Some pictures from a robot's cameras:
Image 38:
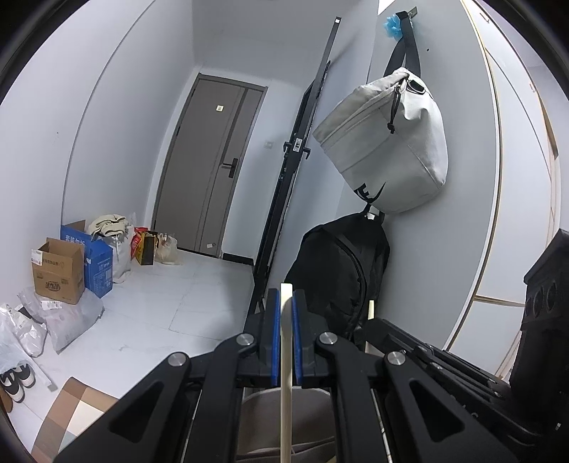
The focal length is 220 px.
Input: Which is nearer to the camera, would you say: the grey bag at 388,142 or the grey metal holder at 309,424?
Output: The grey metal holder
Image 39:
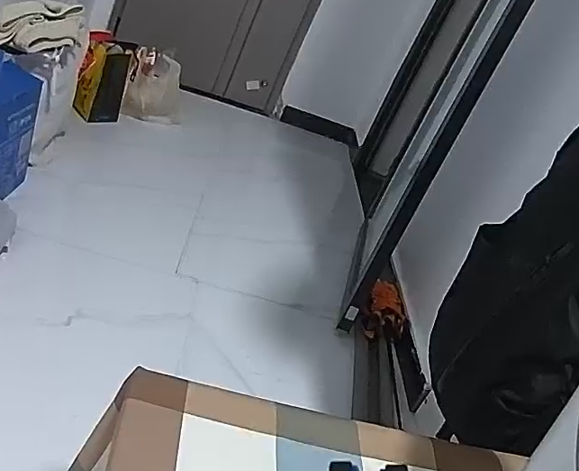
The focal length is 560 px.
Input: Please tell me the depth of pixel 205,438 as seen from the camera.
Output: Approx. 327 millimetres
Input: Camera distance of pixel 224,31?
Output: Approx. 2361 millimetres
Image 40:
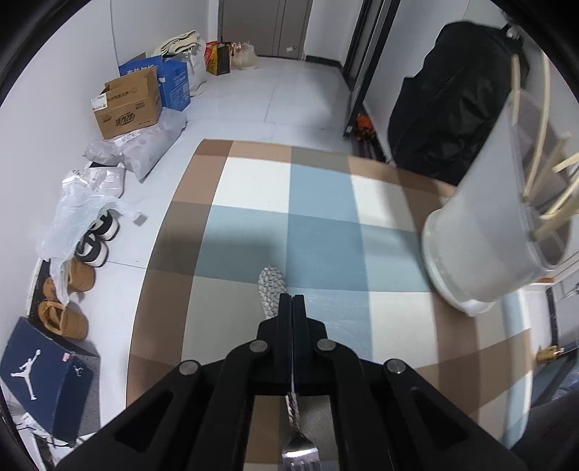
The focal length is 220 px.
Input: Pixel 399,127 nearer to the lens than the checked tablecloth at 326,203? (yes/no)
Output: No
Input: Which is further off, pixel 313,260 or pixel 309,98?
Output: Pixel 309,98
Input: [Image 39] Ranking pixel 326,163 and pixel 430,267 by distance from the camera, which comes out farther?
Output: Pixel 326,163
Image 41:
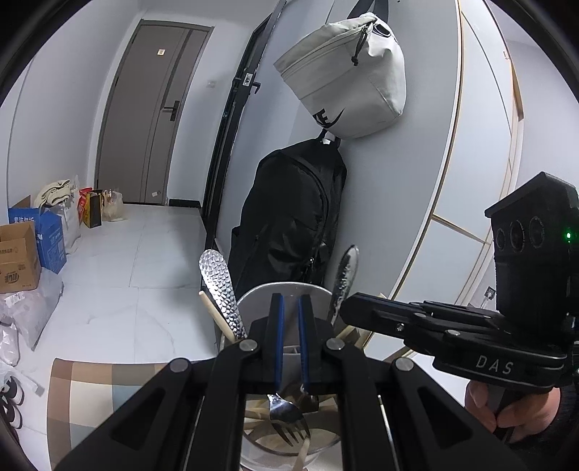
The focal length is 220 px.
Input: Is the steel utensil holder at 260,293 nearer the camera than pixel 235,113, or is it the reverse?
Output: The steel utensil holder at 260,293
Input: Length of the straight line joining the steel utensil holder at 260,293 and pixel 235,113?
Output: Approx. 815 millimetres
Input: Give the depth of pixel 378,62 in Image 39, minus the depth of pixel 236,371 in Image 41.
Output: 2328 millimetres
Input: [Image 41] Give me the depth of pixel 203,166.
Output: Approx. 2090 millimetres
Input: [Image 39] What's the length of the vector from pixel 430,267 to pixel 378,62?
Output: Approx. 1421 millimetres
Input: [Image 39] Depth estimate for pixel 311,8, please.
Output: Approx. 2294 millimetres
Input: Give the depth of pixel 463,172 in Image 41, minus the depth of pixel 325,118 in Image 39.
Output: -2194 millimetres
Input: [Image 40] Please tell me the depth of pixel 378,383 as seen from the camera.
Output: Approx. 62 millimetres
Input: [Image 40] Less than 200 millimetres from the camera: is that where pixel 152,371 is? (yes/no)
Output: Yes
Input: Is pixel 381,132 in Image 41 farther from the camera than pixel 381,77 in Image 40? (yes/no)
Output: No
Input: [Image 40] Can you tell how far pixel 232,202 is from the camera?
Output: Approx. 178 millimetres
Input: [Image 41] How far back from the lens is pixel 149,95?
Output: Approx. 1471 millimetres
